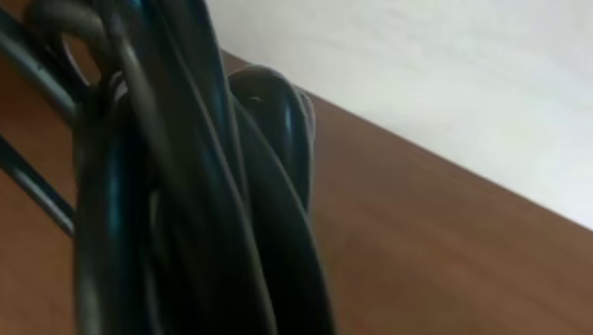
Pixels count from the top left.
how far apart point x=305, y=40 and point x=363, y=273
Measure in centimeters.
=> 29.8 cm
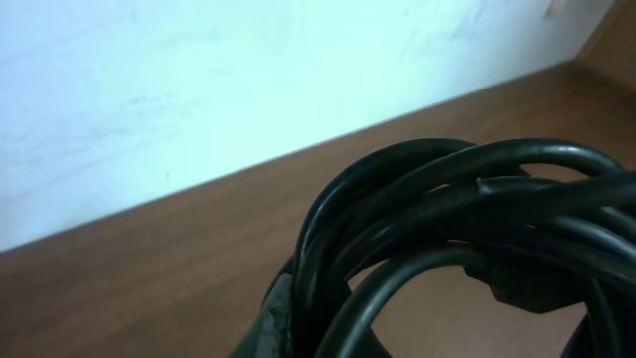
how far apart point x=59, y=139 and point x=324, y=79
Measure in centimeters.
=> 30.1 cm
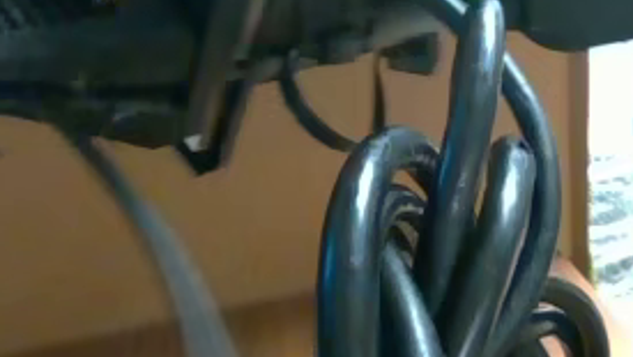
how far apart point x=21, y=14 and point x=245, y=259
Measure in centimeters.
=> 71.9 cm
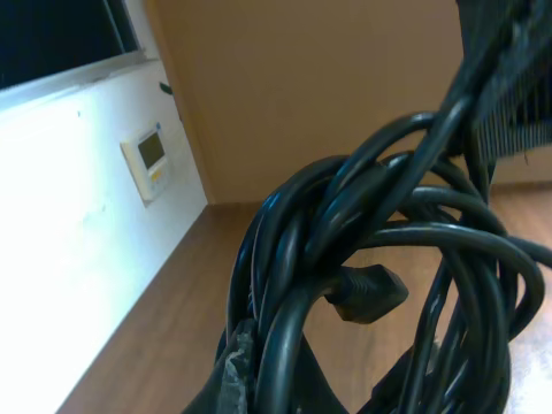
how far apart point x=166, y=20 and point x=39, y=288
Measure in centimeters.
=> 58.6 cm
